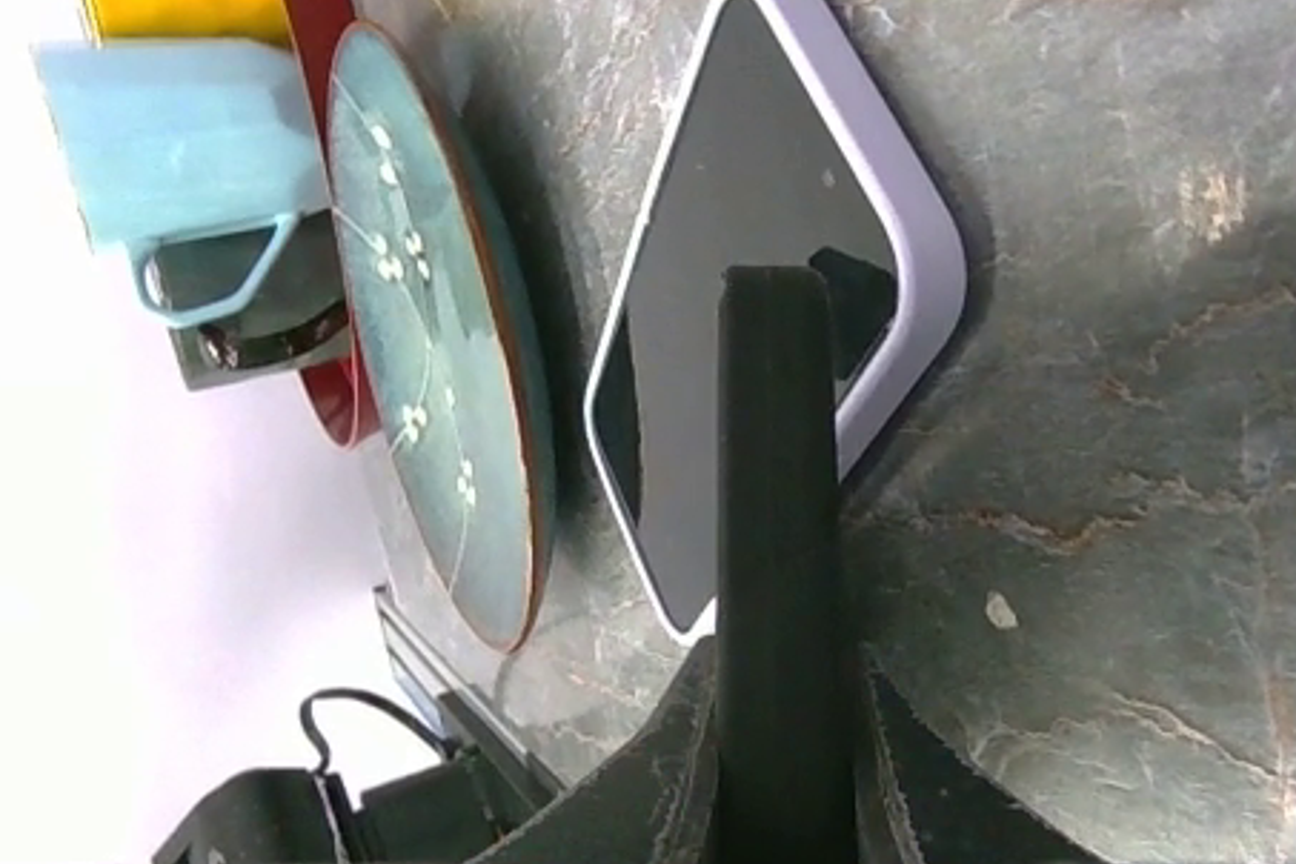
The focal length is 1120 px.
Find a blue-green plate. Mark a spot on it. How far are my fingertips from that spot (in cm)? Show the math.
Where the fingertips would meet: pixel (798, 660), depth ≈ 14.9 cm
Blue-green plate: pixel (447, 336), depth ≈ 41.8 cm
Ahead = object depth - fingertip depth = 41.8 - 14.9 = 26.9 cm
Right of the fingertips ≈ -13.5 cm
Down from the fingertips ≈ -8.3 cm
Total distance = sqrt(ahead^2 + right^2 + down^2) = sqrt(26.9^2 + (-13.5)^2 + (-8.3)^2) = 31.2 cm
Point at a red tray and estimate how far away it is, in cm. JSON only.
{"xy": [318, 7], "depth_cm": 44.2}
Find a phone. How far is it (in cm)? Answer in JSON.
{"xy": [791, 170], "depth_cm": 18.5}
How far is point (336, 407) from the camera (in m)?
0.636
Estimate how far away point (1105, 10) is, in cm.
13.8
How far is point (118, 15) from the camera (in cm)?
45.1
